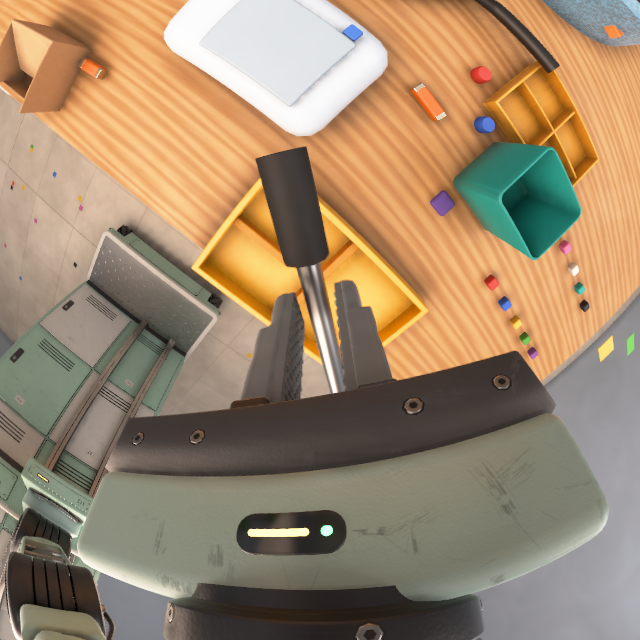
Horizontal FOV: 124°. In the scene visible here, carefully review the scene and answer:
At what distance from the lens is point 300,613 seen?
0.03 meters

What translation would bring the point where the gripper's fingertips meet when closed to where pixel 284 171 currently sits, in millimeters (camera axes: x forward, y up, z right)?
(-48, 49, -13)

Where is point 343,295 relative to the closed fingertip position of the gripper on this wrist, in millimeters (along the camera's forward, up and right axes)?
(-22, 2, 11)

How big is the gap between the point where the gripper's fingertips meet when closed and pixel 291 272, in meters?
0.22

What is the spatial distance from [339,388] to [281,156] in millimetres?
134

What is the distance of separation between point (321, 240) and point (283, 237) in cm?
1.6

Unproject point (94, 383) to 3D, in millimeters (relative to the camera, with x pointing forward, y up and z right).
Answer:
(731, -200, -711)

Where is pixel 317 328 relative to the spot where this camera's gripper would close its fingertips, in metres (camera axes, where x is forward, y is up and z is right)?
(0.001, -0.013, -0.001)

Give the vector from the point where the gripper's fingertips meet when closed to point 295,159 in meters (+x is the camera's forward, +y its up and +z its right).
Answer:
(-0.049, 0.054, -0.009)

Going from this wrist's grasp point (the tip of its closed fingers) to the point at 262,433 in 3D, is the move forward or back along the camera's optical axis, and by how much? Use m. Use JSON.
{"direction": "back", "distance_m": 0.091}

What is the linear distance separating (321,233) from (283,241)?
0.66 inches

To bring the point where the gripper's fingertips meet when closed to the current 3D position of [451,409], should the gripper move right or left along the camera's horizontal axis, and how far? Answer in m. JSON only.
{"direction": "right", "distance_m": 0.027}

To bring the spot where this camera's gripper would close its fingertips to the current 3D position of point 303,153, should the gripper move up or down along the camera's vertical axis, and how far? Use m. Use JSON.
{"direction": "up", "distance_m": 0.058}

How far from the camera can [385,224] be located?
13.43 inches

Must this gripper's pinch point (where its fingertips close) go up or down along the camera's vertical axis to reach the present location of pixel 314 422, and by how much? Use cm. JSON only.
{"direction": "down", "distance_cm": 3.0}

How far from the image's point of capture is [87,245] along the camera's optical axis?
1.04 metres

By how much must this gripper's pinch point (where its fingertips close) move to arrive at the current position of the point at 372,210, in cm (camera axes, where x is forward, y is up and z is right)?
(18.0, 12.2, 6.3)

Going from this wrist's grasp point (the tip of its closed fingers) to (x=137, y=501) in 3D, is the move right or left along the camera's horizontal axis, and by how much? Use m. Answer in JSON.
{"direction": "left", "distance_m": 0.040}

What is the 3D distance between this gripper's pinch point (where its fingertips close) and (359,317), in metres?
0.04

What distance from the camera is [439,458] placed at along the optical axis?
0.04m
